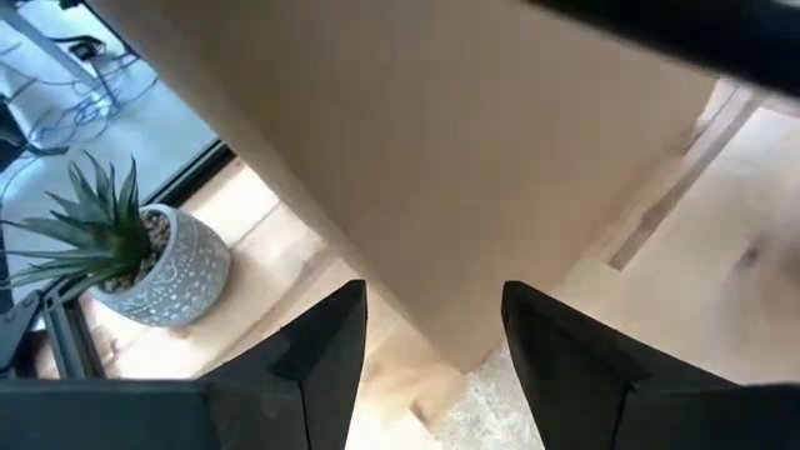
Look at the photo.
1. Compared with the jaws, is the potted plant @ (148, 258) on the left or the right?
Left
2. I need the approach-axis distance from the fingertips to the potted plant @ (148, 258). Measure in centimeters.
18 centimeters
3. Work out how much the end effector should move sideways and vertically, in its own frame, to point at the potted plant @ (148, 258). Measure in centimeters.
Left by 20 centimeters, down by 7 centimeters
